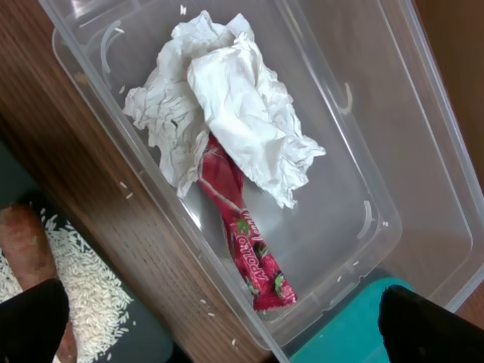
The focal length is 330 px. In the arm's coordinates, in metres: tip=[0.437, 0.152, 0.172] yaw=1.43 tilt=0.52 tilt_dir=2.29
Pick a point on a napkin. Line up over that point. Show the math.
Napkin: pixel (224, 121)
Where the gripper would land: (149, 210)
Error right in the picture ≈ 0.046 m
Error up in the picture ≈ 0.066 m
Picture right, in the arm's axes = (cos(yaw), sin(yaw)) = (cos(1.43), sin(1.43)) = (0.140, 0.990)
Picture up, in the arm's axes = (-sin(yaw), cos(yaw)) = (-0.990, 0.140)
Move = error right × picture right + error up × picture up = 0.046 × (0.140, 0.990) + 0.066 × (-0.990, 0.140) = (-0.059, 0.055) m
Goal = tip + move = (0.437, 0.152) + (-0.059, 0.055) = (0.378, 0.207) m
Distance to move = √((-0.059)² + 0.055²) = 0.081 m
Already lined up (within 0.02 m)? 0.081 ≥ 0.02, so no
